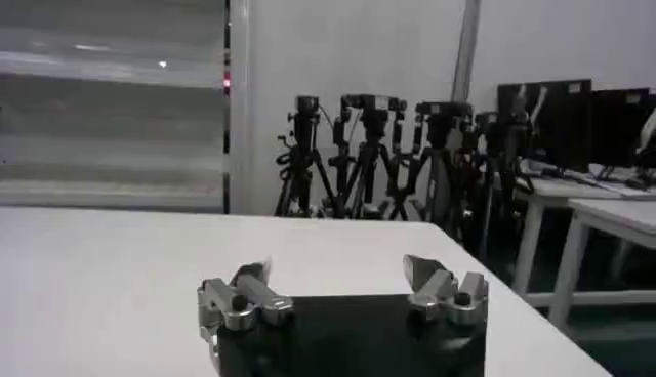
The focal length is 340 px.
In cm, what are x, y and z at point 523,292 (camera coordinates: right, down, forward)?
(80.0, 40.7, 141.0)

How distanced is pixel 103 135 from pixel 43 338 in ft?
4.015

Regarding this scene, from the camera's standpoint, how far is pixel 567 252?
1132mm

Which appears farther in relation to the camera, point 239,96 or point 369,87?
point 369,87

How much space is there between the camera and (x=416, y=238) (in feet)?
2.164

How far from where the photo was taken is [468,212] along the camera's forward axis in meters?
1.247

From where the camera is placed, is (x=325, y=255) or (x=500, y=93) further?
(x=500, y=93)

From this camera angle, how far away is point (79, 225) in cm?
60.7

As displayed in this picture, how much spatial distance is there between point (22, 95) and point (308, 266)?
141.0cm

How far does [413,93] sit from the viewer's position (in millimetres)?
1730

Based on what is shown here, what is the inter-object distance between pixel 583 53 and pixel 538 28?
0.319m

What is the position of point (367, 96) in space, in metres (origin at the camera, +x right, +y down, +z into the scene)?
(0.129, -0.357, 1.235)

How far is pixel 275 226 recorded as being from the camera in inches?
26.23

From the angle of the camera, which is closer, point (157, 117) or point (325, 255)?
point (325, 255)

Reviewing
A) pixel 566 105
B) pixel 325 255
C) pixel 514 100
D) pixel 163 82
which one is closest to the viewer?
pixel 325 255

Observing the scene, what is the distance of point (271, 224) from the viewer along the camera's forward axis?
678 mm

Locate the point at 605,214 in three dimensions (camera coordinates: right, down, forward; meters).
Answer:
(0.808, 0.058, 0.993)

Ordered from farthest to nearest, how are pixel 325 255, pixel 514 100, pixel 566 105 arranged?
pixel 514 100
pixel 566 105
pixel 325 255

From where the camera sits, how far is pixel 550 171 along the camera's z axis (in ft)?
5.470

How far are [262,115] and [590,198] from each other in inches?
54.32

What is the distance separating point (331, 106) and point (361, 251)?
1.199 meters

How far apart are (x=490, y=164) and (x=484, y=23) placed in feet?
2.747

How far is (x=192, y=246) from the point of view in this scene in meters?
0.555
